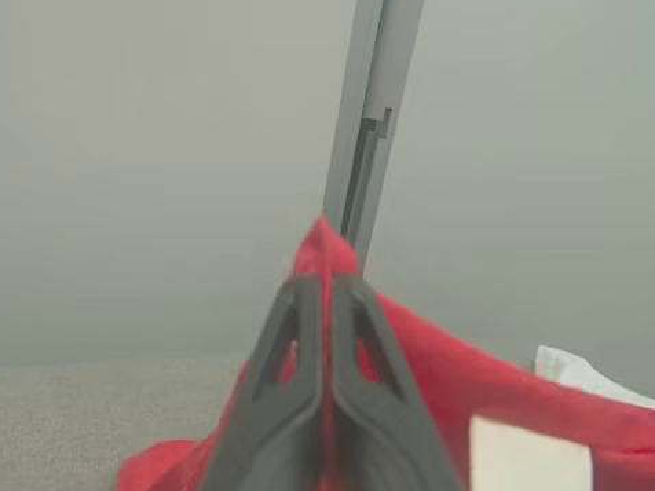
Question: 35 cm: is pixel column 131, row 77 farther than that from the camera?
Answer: Yes

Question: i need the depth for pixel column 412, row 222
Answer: ~82.1 cm

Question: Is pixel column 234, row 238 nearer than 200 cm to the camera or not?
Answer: Yes

